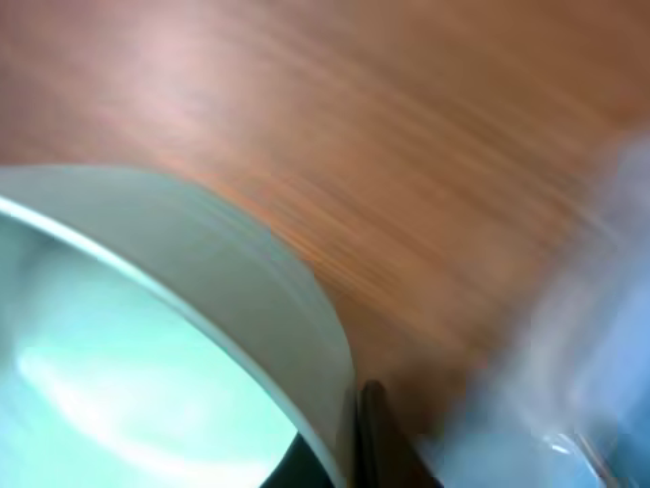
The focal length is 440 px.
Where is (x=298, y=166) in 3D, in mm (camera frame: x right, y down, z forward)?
(-17, -53, 300)

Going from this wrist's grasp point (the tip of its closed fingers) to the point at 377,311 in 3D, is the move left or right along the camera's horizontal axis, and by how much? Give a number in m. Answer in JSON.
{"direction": "right", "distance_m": 0.031}

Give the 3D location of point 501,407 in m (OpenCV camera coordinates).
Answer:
(0.131, 0.121, 0.314)

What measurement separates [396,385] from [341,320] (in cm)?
6.2

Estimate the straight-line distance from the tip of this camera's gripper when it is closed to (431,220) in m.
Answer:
0.226

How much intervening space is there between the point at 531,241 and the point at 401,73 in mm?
150

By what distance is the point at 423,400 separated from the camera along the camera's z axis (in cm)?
31.4

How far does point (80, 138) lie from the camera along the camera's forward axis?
0.974 ft

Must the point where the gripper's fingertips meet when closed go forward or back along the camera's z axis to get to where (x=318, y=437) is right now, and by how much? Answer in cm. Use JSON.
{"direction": "back", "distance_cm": 2.8}

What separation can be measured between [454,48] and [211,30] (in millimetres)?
163

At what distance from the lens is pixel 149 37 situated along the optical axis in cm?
29.3

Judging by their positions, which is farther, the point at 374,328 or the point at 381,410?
the point at 374,328

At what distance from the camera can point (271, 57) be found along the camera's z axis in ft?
0.967

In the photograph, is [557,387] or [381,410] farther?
[557,387]

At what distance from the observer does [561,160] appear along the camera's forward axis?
0.992 feet

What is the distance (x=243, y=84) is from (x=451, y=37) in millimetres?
145

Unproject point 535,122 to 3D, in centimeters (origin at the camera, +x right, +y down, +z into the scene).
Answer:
(14.9, -8.6, 30.0)

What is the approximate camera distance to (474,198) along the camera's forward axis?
304 millimetres

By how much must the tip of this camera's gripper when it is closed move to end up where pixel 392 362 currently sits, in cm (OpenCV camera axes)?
(4.2, 5.1, 21.7)

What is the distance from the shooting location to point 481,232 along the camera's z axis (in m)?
0.305

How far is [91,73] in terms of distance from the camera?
0.294 m

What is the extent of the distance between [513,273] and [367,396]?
0.855 feet

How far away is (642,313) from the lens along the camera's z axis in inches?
12.11

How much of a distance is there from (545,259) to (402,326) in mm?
114

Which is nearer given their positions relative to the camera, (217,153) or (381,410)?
(381,410)
